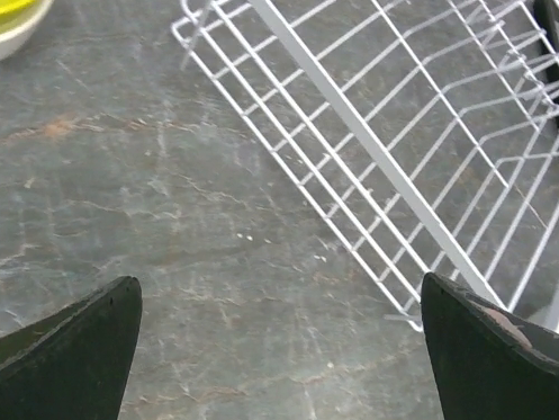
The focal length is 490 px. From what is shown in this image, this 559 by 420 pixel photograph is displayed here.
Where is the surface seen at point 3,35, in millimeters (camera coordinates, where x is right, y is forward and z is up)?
(-130, 232, 82)

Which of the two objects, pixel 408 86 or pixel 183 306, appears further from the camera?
pixel 408 86

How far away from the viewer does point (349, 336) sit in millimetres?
346

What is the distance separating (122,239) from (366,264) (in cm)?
18.3

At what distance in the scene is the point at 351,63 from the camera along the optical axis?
43.0 cm

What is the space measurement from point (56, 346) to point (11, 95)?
0.231m

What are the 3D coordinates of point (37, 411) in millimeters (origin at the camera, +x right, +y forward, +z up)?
(-43, 86, -36)

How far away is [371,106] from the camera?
0.428 m

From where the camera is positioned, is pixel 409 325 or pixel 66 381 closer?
pixel 66 381

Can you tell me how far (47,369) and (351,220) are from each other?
30.5 centimetres

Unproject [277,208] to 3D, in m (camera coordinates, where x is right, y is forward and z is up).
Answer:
(-0.001, 0.346, 0.001)

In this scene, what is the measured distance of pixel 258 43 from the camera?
1.255 ft

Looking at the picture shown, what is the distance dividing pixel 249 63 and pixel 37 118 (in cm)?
15.8

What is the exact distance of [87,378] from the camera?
10.7cm

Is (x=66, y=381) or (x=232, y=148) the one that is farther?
(x=232, y=148)

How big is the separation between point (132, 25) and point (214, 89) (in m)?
0.067

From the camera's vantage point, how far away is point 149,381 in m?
0.269

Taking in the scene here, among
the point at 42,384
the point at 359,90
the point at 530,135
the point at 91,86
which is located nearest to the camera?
the point at 42,384

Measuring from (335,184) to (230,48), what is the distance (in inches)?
5.07

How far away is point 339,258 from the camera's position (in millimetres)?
361

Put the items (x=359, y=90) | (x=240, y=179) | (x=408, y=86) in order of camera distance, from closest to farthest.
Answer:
(x=240, y=179)
(x=359, y=90)
(x=408, y=86)

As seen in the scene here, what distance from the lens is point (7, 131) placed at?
270mm

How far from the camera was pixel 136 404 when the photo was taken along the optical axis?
0.262 meters
